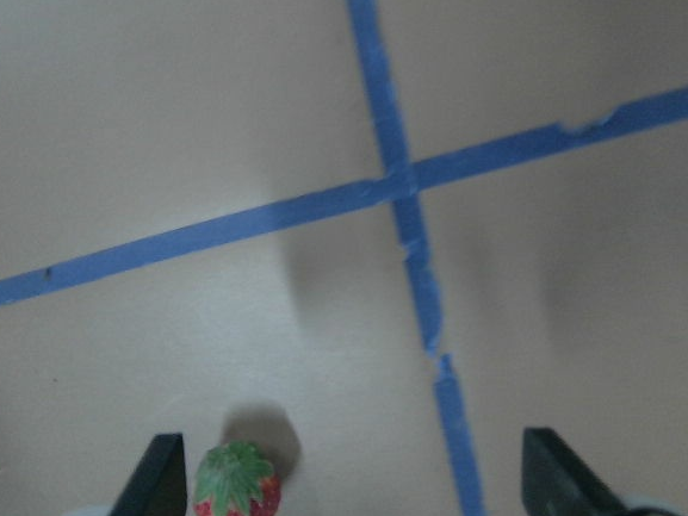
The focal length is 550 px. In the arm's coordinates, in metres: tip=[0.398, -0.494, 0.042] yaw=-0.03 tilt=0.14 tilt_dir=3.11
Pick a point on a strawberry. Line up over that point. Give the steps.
Strawberry: at (236, 496)
Going straight down, the gripper lands at: (358, 388)
Gap right in the image ≈ -0.043 m
Gap up in the image ≈ -0.034 m
Image right, in the arm's axes = (cos(yaw), sin(yaw)) = (cos(-0.03), sin(-0.03)) = (1.000, -0.030)
Image up, in the arm's axes = (-sin(yaw), cos(yaw)) = (0.030, 1.000)
Move = gap right × image right + gap up × image up = -0.043 × (1.000, -0.030) + (-0.034) × (0.030, 1.000) = (-0.044, -0.033) m
Goal = tip + move = (0.398, -0.494) + (-0.044, -0.033) = (0.354, -0.527) m
Distance to move = √((-0.044)² + (-0.033)²) = 0.055 m
Already lined up (within 0.02 m)? 0.055 ≥ 0.02, so no
